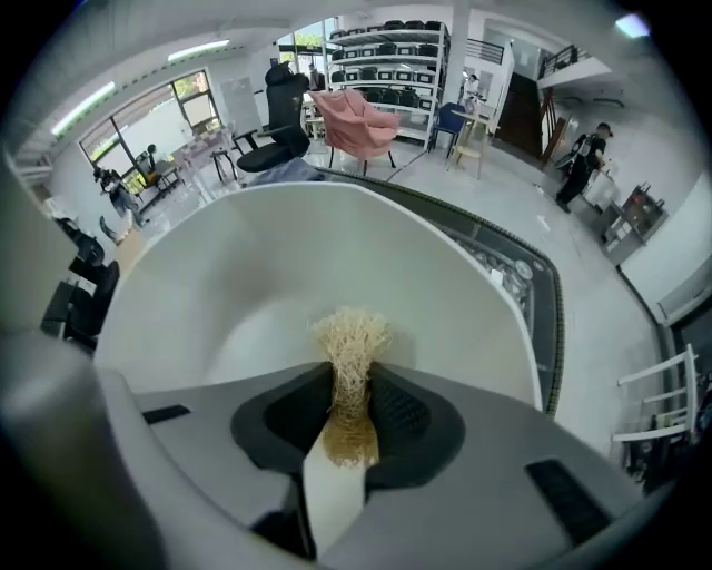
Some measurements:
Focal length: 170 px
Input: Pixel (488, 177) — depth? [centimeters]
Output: 173.3 centimeters
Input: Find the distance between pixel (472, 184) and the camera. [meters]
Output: 1.584 meters
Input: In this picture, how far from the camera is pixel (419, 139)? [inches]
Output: 95.0 inches
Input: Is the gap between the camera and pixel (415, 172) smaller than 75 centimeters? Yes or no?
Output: no
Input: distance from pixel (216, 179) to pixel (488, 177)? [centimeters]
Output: 422.5 centimeters
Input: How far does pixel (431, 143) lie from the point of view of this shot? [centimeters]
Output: 215.3 centimeters
